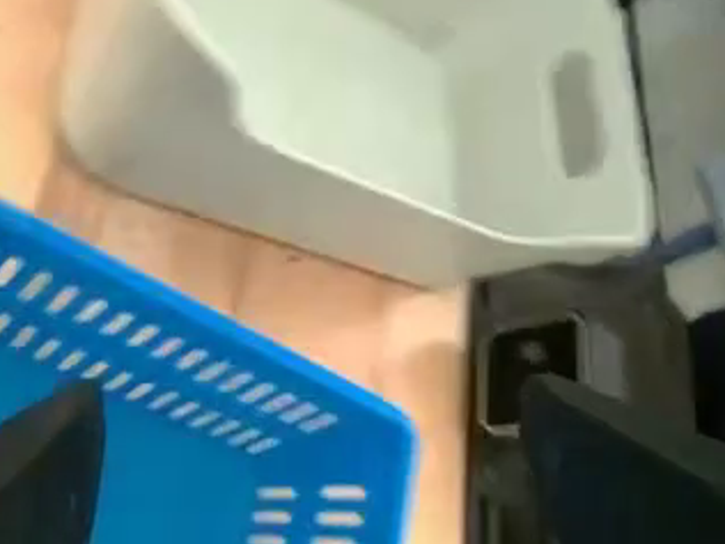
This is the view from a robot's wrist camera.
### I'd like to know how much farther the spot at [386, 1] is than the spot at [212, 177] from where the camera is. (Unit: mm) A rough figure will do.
Roughly 119 mm

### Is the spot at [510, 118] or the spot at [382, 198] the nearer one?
The spot at [382, 198]

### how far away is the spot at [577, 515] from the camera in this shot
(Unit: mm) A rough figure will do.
Roughly 97 mm

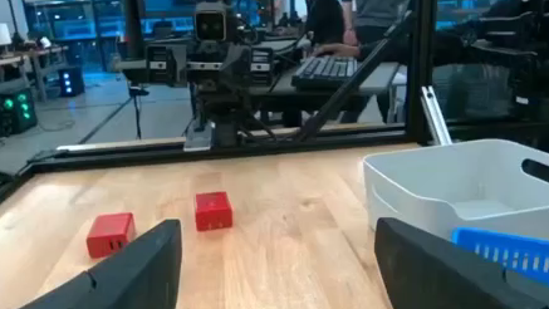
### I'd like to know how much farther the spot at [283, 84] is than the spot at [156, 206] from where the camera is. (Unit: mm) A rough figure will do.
Roughly 471 mm

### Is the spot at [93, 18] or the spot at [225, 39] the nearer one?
The spot at [225, 39]

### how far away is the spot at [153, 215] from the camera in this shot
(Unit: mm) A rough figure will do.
Roughly 551 mm

